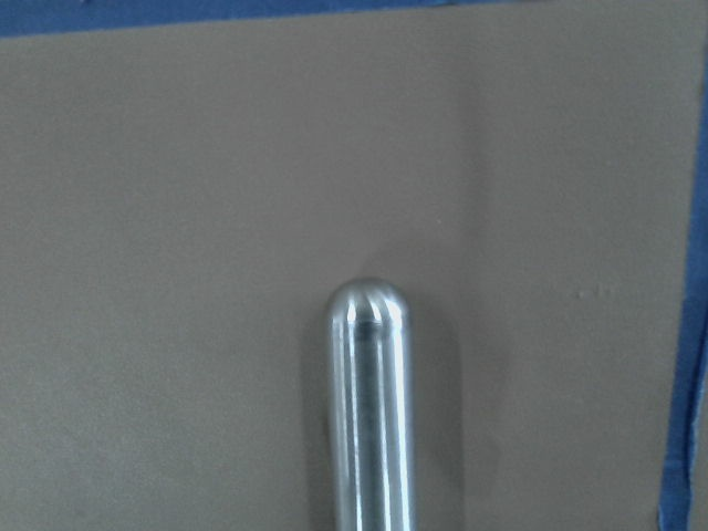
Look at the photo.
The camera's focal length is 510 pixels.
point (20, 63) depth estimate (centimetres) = 14.5
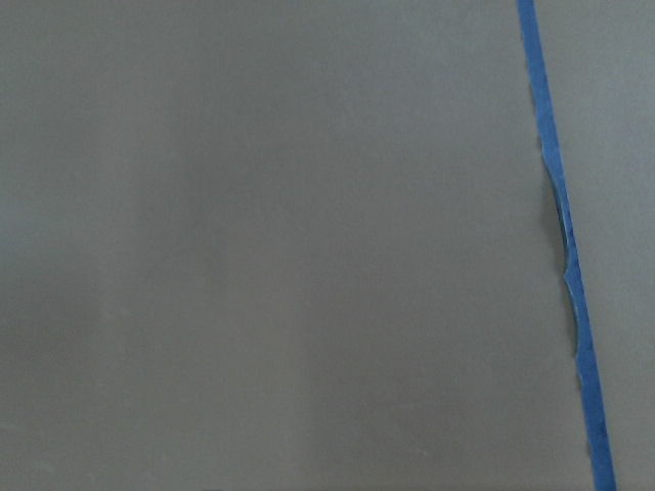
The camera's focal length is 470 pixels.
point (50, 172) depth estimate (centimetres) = 30.2
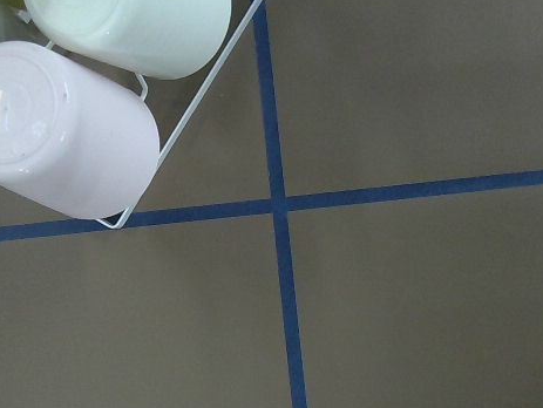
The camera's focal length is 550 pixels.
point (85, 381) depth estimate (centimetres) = 36.4
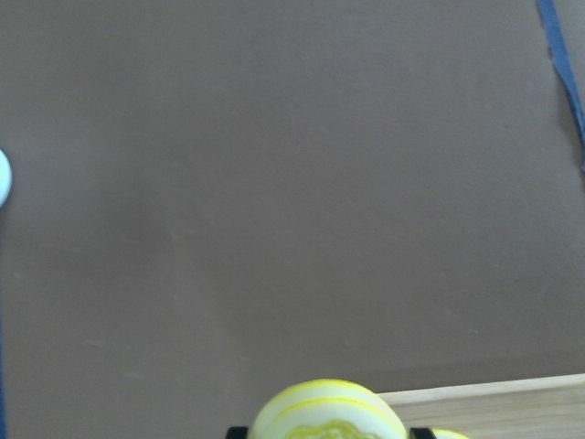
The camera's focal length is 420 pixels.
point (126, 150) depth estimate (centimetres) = 28.9
